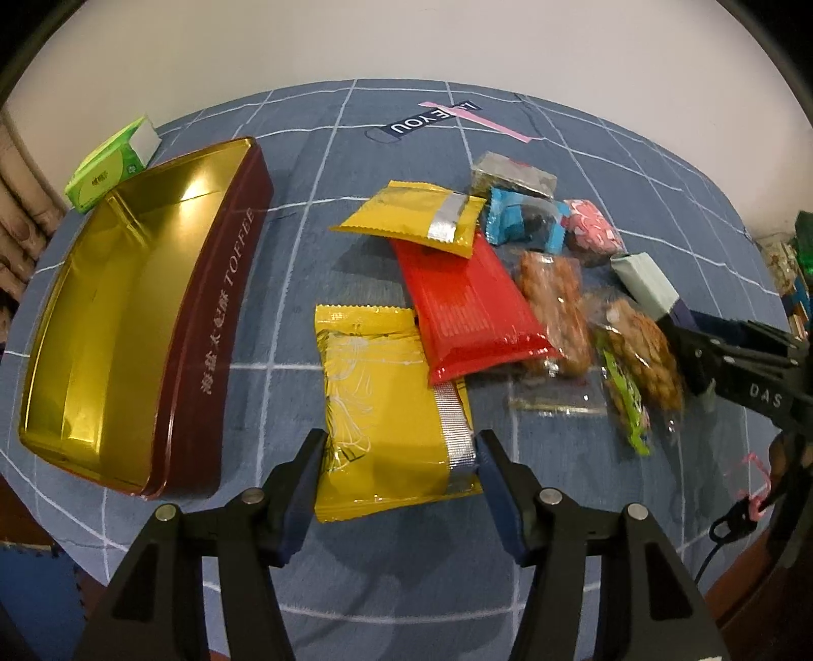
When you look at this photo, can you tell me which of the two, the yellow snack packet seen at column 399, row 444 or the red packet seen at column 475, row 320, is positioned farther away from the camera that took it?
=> the red packet
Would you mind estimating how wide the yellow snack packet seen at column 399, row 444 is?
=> I'd put it at 5.5 centimetres.
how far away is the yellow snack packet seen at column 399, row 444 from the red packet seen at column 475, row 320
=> Looks like 6.3 centimetres.
